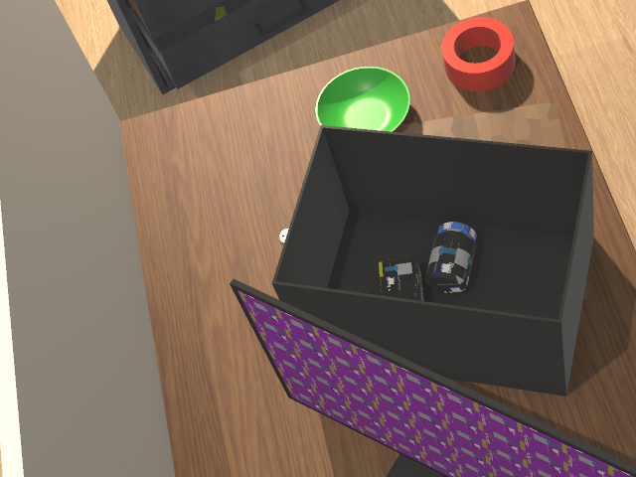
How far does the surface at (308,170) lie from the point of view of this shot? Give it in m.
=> 1.74
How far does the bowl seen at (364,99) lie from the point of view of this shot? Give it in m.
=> 2.06
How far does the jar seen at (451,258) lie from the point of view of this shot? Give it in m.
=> 1.80
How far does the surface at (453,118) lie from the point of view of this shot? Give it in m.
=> 2.01
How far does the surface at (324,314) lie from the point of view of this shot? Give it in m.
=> 1.69
